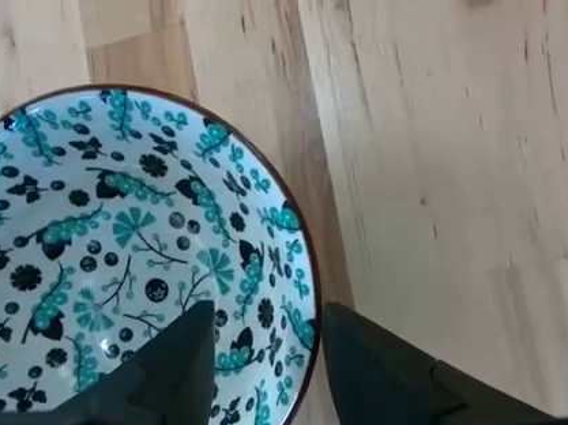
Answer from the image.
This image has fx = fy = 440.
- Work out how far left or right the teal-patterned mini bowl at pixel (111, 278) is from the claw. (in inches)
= left by 2.2
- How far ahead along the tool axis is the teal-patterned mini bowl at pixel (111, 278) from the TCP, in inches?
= 2.1
